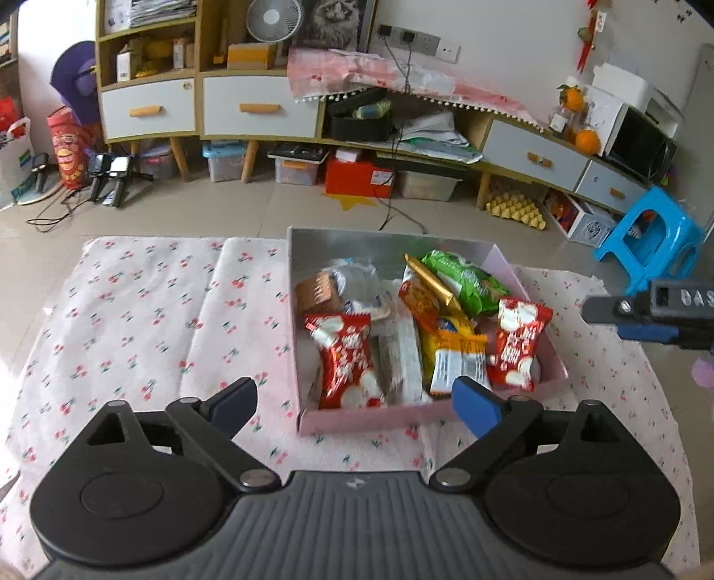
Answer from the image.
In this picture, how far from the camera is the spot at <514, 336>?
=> 25.9 cm from the camera.
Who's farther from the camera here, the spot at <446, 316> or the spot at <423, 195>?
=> I think the spot at <423, 195>.
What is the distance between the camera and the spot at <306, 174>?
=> Looks like 105.6 cm.
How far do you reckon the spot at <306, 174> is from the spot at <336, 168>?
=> Close to 11.0 cm.
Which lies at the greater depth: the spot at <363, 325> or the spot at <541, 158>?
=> Probably the spot at <541, 158>.
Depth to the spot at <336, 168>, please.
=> Its depth is about 101.4 cm.
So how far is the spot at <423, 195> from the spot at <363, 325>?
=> ~100.4 cm
